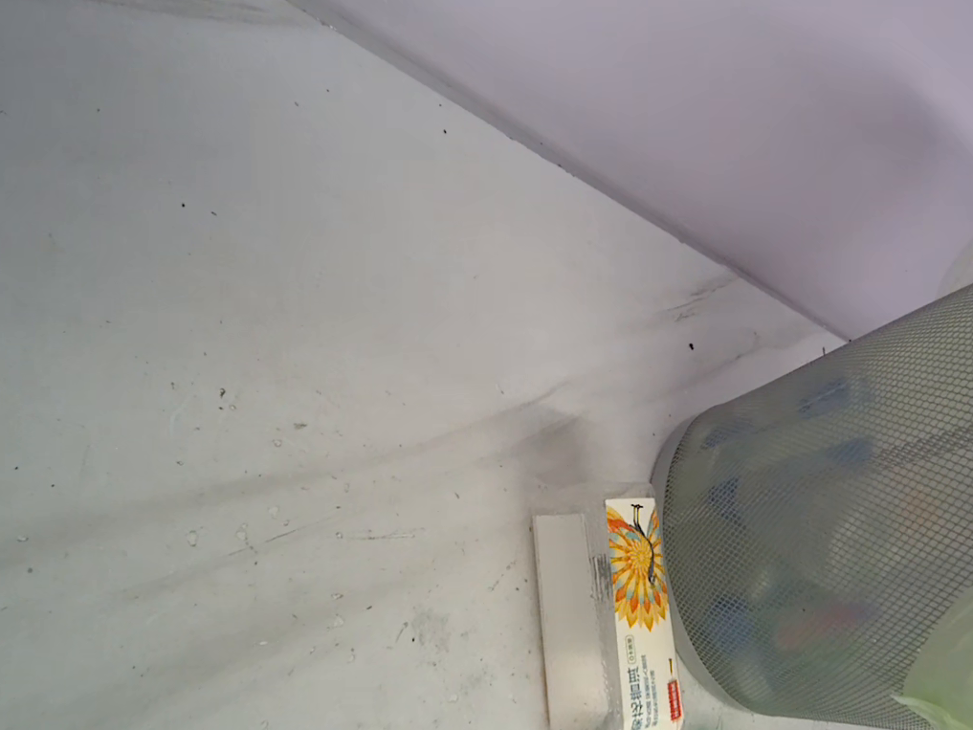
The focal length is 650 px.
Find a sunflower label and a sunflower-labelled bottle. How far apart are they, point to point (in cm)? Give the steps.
Sunflower label: at (647, 687), depth ≈ 32.1 cm
Sunflower-labelled bottle: at (602, 587), depth ≈ 33.0 cm
Gap in the image plane ≈ 5.0 cm
Depth gap = 33.0 - 32.1 = 0.9 cm
Straight-line distance = √(gap in the image plane² + depth gap²) = √(5.0² + 0.9²) = 5.1 cm
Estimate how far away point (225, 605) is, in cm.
27.0
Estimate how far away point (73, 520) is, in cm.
24.5
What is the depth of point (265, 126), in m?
0.33
